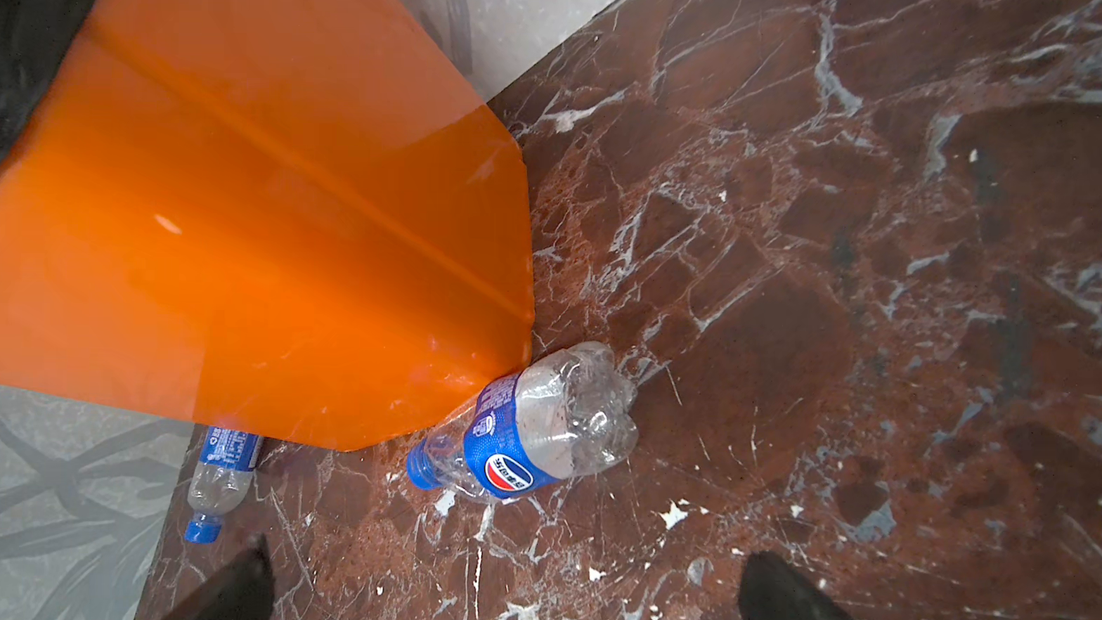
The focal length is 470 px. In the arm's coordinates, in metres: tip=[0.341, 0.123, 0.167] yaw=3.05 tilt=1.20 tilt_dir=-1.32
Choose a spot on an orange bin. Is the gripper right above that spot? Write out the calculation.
Orange bin: pixel (237, 246)
Where the gripper would land: (748, 607)
Gap right in the picture: about -0.100 m
Gap up in the picture: about 0.111 m
Picture right, in the arm's axes = (cos(yaw), sin(yaw)) = (cos(3.05), sin(3.05)) = (-0.996, 0.091)
Picture up, in the arm's axes = (-sin(yaw), cos(yaw)) = (-0.091, -0.996)
Move = gap right * picture right + gap up * picture up = -0.100 * (-0.996, 0.091) + 0.111 * (-0.091, -0.996) = (0.089, -0.120) m
Target = tip + move = (0.341, 0.123) + (0.089, -0.120) = (0.430, 0.003) m
Length of the move = sqrt(0.089^2 + (-0.120)^2) = 0.149 m
Lined up (within 0.02 m)? 0.149 >= 0.02, so no
